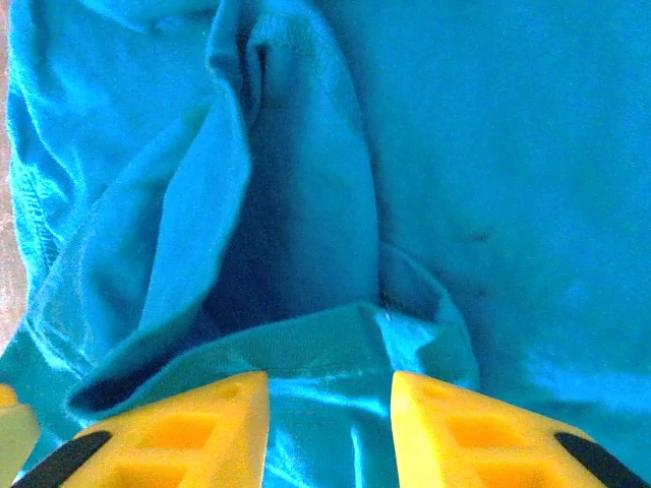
- depth at pixel (204, 280): 3.8 inches
- larger camera distance pixel (429, 461) or pixel (517, 86): pixel (517, 86)
- lens-to-pixel (569, 94) distance: 3.3 inches
- pixel (358, 220) to pixel (517, 86) dist: 1.9 inches
- greater camera distance (pixel (358, 220), pixel (159, 414)): pixel (358, 220)
- estimated 3D distance, pixel (429, 461) to pixel (204, 280): 2.5 inches
- pixel (205, 42) distance from lens: 4.8 inches
- pixel (569, 94) to pixel (205, 42) straight line: 4.0 inches
